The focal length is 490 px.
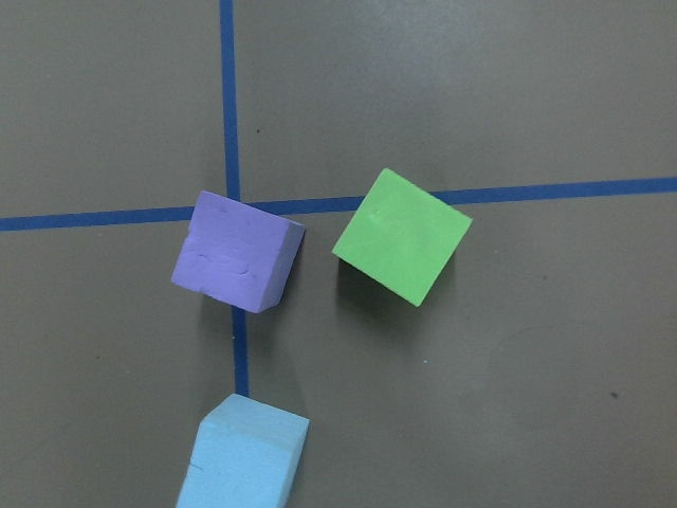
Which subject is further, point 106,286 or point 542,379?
point 106,286

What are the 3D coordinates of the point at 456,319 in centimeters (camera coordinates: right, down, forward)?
(8.1, 4.6, 33.4)

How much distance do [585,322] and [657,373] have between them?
0.056 metres

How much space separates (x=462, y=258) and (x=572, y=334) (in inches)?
3.47

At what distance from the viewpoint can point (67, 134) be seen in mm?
367

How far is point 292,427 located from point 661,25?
0.360m

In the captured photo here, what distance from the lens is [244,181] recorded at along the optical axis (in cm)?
35.1

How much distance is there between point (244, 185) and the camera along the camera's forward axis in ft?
1.153

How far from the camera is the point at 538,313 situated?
328 mm

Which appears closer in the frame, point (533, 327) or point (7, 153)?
point (533, 327)

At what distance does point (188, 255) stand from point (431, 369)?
0.178m

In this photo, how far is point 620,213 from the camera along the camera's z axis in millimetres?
324

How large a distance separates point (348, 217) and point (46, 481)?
0.299 m

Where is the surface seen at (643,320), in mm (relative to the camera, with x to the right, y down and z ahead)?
(201, 45, 321)

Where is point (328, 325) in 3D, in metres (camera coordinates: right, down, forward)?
(-0.007, 0.052, 0.343)

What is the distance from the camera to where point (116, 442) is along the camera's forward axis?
358mm

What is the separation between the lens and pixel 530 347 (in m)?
0.329

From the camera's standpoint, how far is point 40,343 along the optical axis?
0.366 meters

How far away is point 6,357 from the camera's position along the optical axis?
1.209 feet

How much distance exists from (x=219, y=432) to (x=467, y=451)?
6.55 inches
